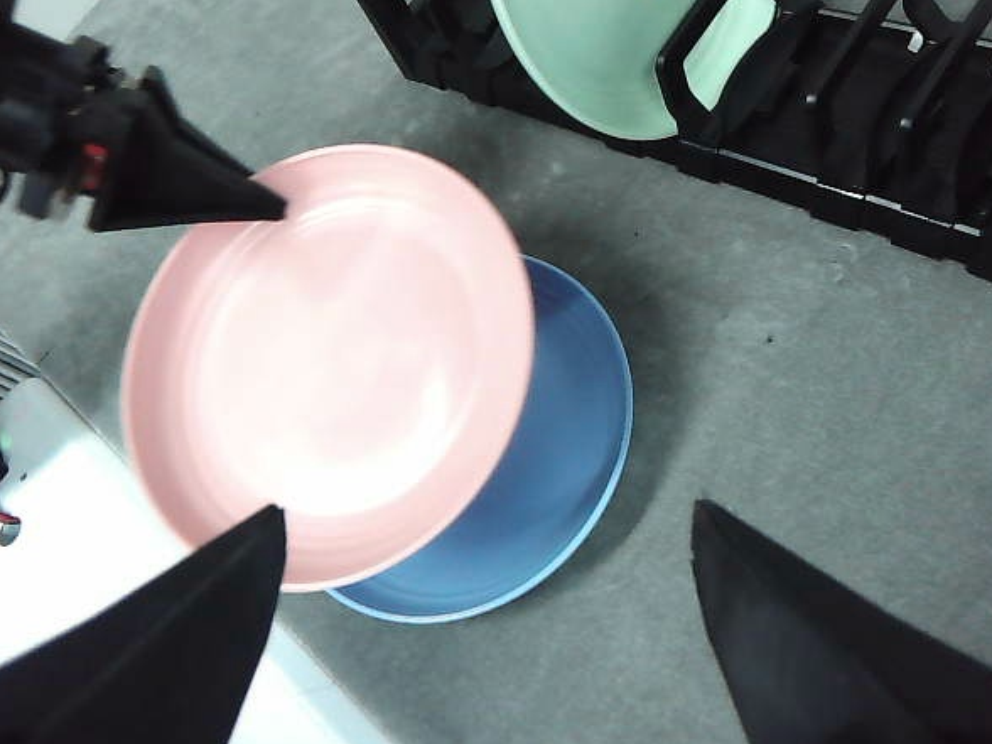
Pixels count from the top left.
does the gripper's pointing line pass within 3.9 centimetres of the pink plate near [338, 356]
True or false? false
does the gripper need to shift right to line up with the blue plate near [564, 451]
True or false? true
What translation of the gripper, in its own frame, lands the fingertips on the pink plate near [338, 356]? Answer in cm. In the end effector's own frame, reaching the pink plate near [338, 356] takes a move of 7.0 centimetres to the left, 6.3 centimetres down and 22.9 centimetres forward.
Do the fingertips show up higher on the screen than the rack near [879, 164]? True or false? False.
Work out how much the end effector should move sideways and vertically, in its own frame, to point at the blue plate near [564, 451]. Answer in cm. Go 3.8 centimetres to the right and 11.0 centimetres down.
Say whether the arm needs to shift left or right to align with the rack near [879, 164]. Pretty sure it's right.
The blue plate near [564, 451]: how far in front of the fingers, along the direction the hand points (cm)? It's 22.1 centimetres.
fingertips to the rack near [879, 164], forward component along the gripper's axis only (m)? Estimated 0.260 metres.
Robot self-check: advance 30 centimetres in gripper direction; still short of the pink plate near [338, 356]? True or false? false
